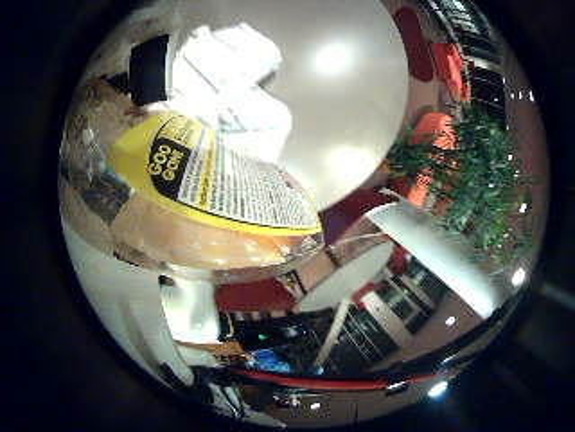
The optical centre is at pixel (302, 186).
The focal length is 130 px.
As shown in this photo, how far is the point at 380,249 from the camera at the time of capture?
0.765 m

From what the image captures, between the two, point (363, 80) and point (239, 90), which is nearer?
point (239, 90)

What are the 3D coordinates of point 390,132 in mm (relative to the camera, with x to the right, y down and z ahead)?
(297, -175, 416)

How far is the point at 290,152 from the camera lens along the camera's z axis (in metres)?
0.302

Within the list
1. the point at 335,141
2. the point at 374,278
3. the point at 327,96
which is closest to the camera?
the point at 327,96

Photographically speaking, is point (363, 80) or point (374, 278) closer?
point (363, 80)

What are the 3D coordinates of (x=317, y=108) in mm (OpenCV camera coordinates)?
(24, -168, 290)

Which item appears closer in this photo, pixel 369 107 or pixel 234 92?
pixel 234 92

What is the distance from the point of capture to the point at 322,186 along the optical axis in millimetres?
374

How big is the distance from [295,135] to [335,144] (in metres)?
0.111

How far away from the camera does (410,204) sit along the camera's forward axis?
1260mm

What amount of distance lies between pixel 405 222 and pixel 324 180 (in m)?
1.310

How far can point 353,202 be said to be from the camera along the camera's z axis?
64.5 centimetres

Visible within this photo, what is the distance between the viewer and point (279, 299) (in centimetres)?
60.8

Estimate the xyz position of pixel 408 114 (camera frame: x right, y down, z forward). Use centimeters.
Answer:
(160.0, -105.6, 165.8)

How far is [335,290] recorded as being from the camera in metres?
0.740

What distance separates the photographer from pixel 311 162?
0.334m

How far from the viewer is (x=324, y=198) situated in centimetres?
39.3

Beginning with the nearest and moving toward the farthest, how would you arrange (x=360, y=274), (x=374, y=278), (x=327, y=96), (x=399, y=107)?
(x=327, y=96), (x=399, y=107), (x=360, y=274), (x=374, y=278)

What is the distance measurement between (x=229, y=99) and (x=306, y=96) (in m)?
0.176

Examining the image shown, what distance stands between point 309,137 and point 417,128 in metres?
2.549

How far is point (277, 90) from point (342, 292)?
121.6 cm

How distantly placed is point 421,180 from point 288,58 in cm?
175.9
